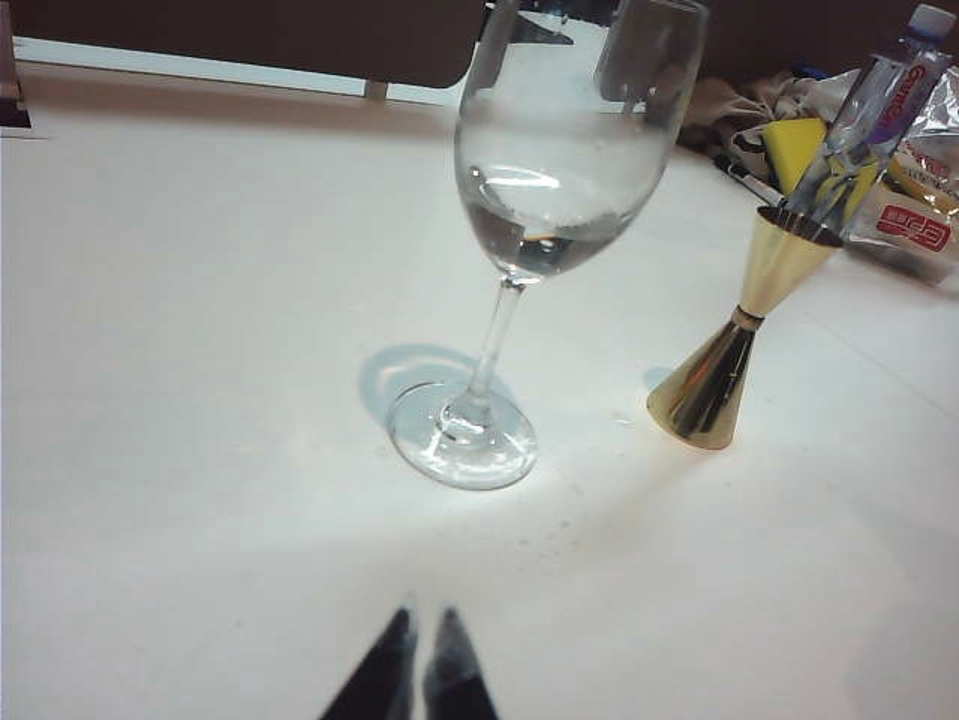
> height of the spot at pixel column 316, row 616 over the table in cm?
0.0 centimeters
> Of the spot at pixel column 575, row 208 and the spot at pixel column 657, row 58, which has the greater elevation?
the spot at pixel column 657, row 58
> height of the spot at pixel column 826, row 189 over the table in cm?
14.5 centimeters
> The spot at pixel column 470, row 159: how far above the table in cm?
13.7 centimeters
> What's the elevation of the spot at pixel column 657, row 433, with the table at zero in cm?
0.0 centimeters
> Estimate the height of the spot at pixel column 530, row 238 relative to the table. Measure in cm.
12.1 centimeters
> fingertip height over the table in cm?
13.0 centimeters
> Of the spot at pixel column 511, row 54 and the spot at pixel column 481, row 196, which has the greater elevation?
the spot at pixel column 511, row 54
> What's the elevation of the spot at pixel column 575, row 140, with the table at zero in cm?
15.5 centimeters
